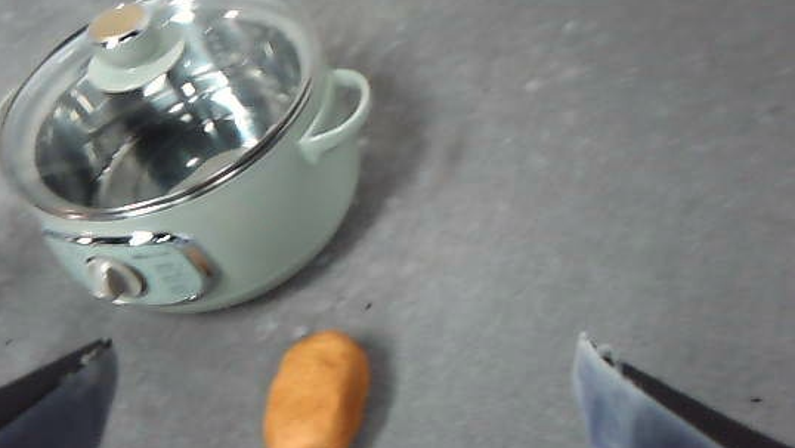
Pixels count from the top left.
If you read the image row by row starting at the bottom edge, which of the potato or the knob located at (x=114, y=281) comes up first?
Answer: The potato
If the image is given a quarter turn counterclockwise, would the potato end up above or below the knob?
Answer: Above
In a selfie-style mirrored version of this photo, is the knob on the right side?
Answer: Yes
